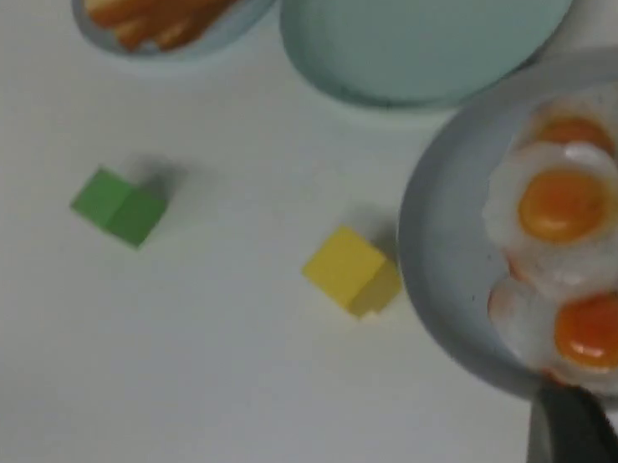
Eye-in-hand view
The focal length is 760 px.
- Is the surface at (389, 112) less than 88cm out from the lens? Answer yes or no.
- Yes.
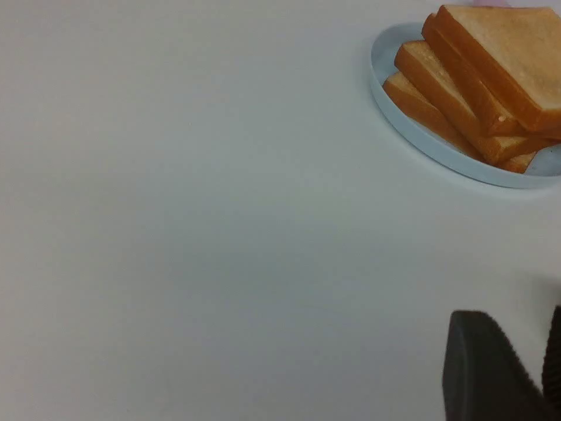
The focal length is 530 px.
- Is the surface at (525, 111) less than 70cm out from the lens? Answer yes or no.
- Yes.
